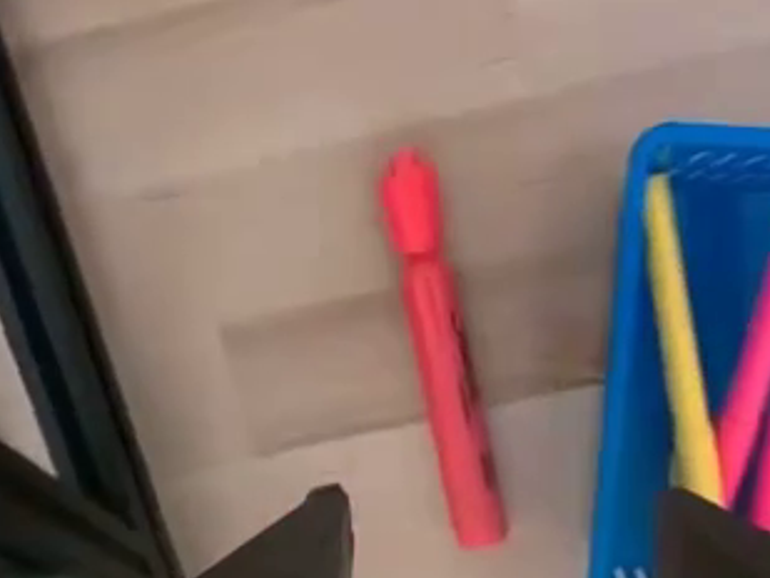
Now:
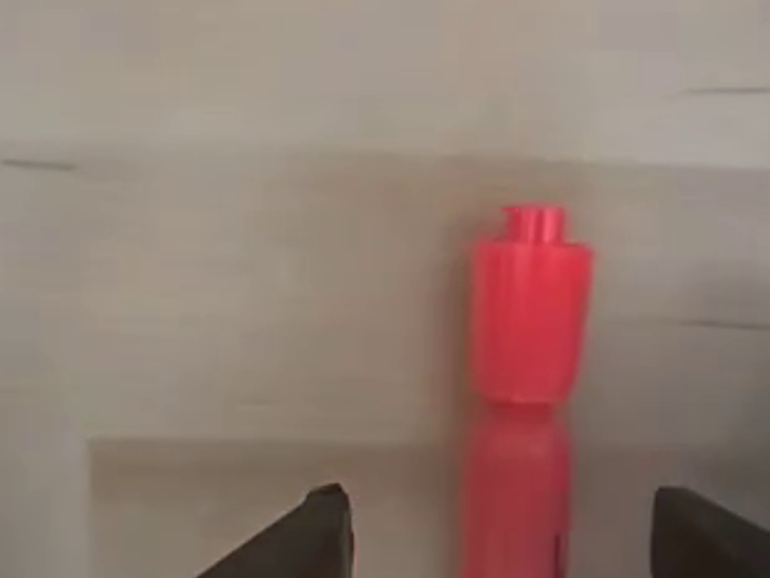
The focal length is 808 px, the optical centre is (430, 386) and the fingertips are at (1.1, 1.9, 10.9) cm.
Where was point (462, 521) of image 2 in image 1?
[410, 321]
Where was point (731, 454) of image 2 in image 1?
[555, 252]
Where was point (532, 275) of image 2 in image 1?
[403, 189]
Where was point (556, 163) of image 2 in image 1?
[413, 124]
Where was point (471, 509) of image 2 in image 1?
[411, 312]
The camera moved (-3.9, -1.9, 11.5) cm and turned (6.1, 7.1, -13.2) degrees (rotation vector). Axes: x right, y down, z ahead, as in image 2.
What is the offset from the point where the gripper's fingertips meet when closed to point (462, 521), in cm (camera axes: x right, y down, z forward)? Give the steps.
Same point in image 1: (410, 321)
Lens distortion: small
Without the rotation = (410, 321) rotated by (-6.1, -7.1, 13.2) degrees = (316, 392)
Parallax in x = 316 - 462 = -146 px
Pixels from centre = 316 - 430 = -114 px
Depth = (focal length * move right - pixels from centre * move ahead) / parallax = (808 * (-3.9) - (-114) * 11.5) / (-146) = (-3151.2 - (-1311)) / (-146) = -1840.2 / (-146) = 12.6 cm
Right of the camera = (x - centre x) * depth / focal length = (462 - 430) * 12.6 / 808 = 0.5 cm
Down from the camera = (y - centre y) * depth / focal length = (521 - 386) * 12.6 / 808 = 2.1 cm
Offset = (right, down, depth) - fingertips = (0.5, 2.1, 12.6) - (1.1, 1.9, 10.9) = (-0.6, 0.2, 1.7) cm
If I closed now, would that point be between the fingertips? maybe
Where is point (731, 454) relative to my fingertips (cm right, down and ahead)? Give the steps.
Same point in image 1: (555, 252)
Lens distortion: small
Without the rotation = (555, 252) rotated by (-6.1, -7.1, 13.2) degrees = (471, 360)
Parallax in x = 471 - 731 = -260 px
Pixels from centre = 471 - 430 = 41 px
Depth = (focal length * move right - pixels from centre * move ahead) / parallax = (808 * (-3.9) - 41 * 11.5) / (-260) = (-3151.2 - 471.5) / (-260) = -3622.7 / (-260) = 13.9 cm
Right of the camera = (x - centre x) * depth / focal length = (731 - 430) * 13.9 / 808 = 5.2 cm
Down from the camera = (y - centre y) * depth / focal length = (454 - 386) * 13.9 / 808 = 1.2 cm
Offset = (right, down, depth) - fingertips = (5.2, 1.2, 13.9) - (1.1, 1.9, 10.9) = (4.1, -0.7, 3.0) cm
If I closed now, would that point be between the fingertips? no
